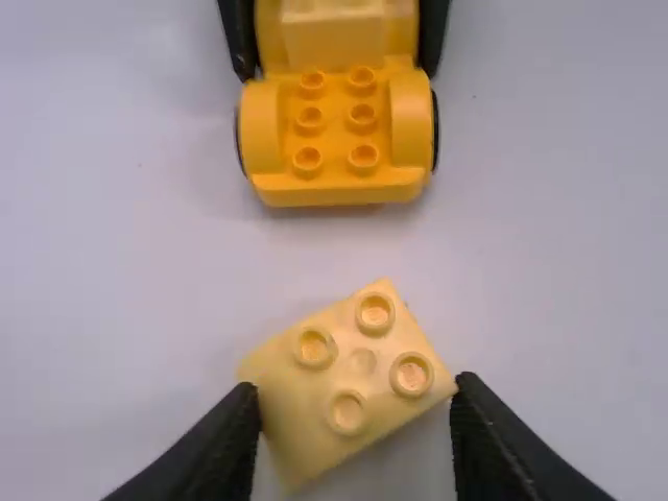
Of the surface at x=54, y=84 and the skewed pale block at x=360, y=362, the camera is closer to the skewed pale block at x=360, y=362.
Of the surface at x=141, y=267 and the surface at x=363, y=389, the camera is closer to the surface at x=363, y=389.
Of the surface at x=428, y=196 and the surface at x=484, y=362, the camera is closer to the surface at x=484, y=362.
The range from the camera to the surface at x=0, y=368 is twelve centimetres.
Measured from the camera, the surface at x=525, y=343 is eleven centimetres away.
Measured point to point, the surface at x=0, y=368 and the surface at x=54, y=84 are twelve centimetres apart.
